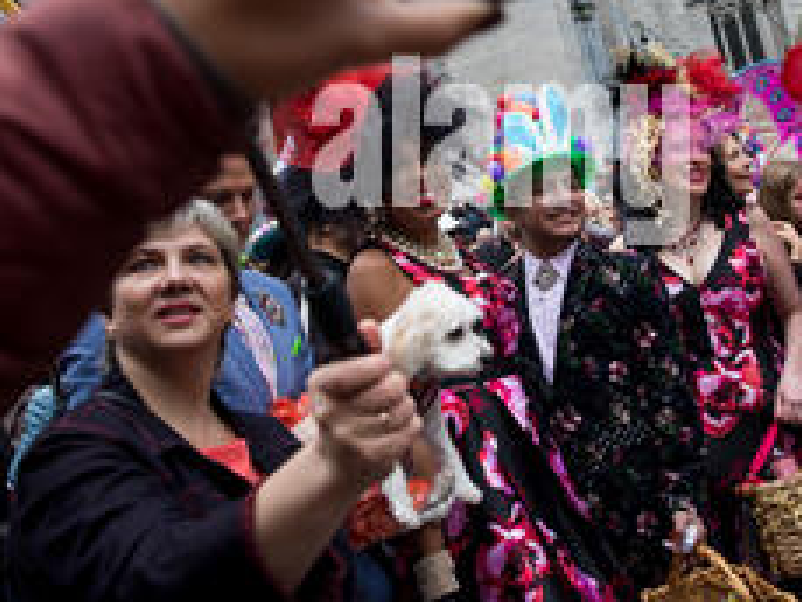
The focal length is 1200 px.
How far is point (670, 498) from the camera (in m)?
2.34
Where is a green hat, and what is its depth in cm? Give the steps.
Pixel: (534, 141)
Endpoints: (492, 204), (562, 96)
Size in pixels = √((562 − 492)² + (204 − 96)²) = 129 px
Real size ≈ 28.6 cm
Distance from the camera = focal length × real size ÷ size in pixels = 1200 × 28.6 ÷ 129 = 266.0 cm
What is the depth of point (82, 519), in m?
1.49
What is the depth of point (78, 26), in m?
0.93
